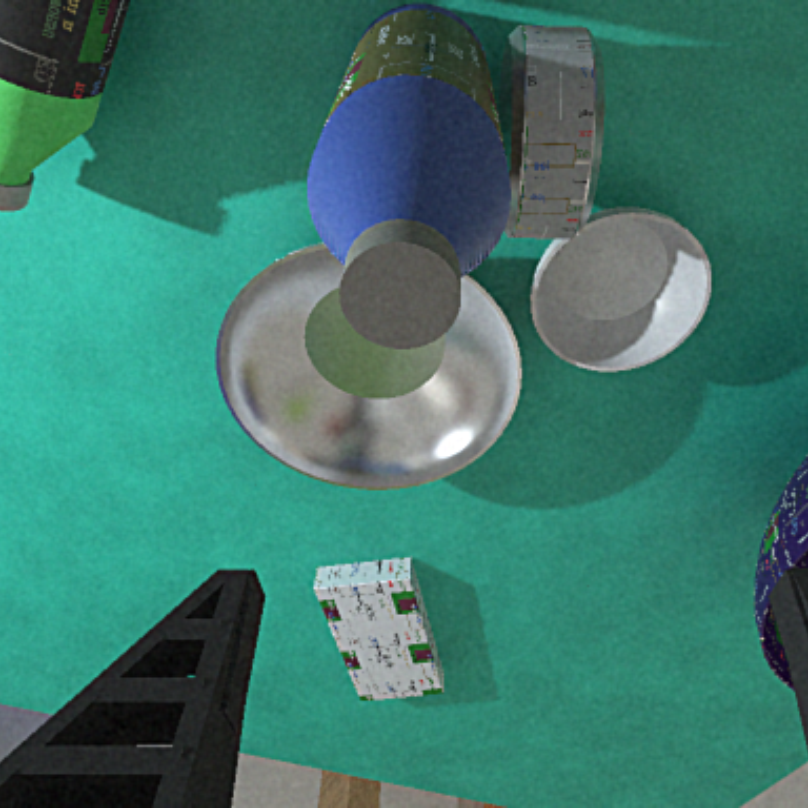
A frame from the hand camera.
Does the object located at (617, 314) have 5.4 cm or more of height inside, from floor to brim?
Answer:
no
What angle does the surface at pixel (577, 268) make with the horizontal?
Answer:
approximately 0°
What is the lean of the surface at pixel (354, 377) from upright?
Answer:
approximately 90°
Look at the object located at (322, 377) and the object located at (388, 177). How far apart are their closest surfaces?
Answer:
approximately 3.1 cm
